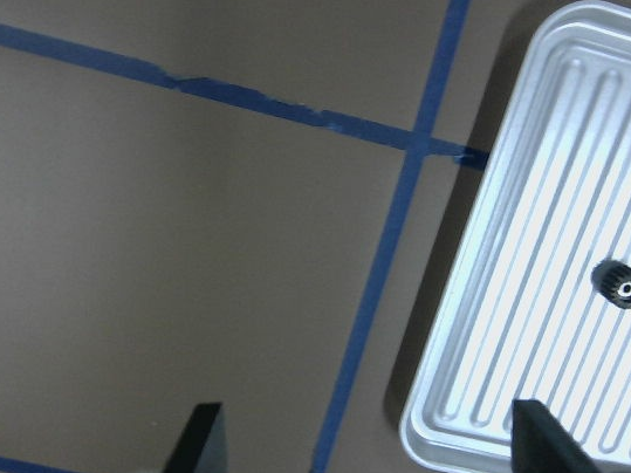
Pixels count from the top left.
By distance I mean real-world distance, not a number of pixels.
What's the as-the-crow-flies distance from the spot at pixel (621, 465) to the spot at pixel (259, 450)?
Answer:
0.218 meters
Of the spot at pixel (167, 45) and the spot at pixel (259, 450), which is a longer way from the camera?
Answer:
The spot at pixel (259, 450)
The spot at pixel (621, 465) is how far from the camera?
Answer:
0.327 meters
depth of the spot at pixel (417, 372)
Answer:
0.298 meters
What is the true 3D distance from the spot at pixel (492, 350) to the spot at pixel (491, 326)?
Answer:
0.015 meters
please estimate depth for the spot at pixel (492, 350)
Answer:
0.305 meters
